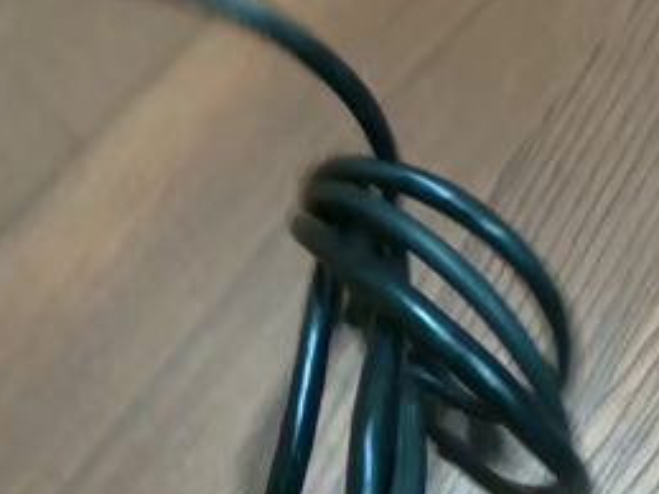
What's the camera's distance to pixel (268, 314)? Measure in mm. Approx. 473mm
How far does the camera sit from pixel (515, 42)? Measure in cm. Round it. Approx. 54cm
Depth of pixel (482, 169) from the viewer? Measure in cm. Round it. Approx. 49cm
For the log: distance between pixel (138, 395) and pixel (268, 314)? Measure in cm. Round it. Approx. 8cm
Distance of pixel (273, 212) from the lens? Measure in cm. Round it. Approx. 51cm
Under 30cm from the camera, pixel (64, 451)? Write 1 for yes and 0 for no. 0
